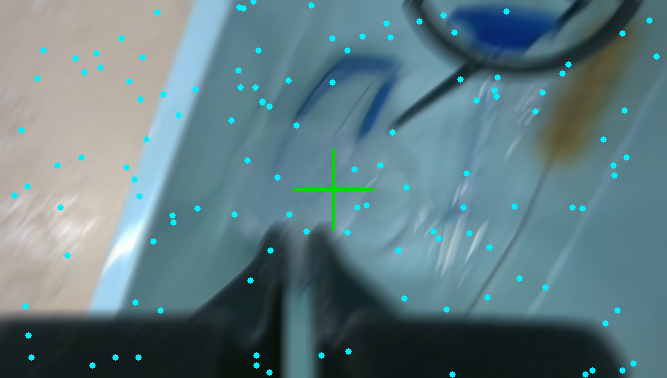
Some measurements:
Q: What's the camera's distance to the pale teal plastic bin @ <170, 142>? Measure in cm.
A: 13.8
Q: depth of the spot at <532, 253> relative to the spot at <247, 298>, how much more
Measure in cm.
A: 19.0
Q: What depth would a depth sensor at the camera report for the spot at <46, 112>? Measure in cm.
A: 28.1
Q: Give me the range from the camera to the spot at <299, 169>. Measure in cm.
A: 18.8
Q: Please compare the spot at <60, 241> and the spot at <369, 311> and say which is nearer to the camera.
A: spot at <369, 311>
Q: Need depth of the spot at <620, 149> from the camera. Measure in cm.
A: 24.6
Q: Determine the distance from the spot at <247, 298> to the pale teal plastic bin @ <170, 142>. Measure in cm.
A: 7.3
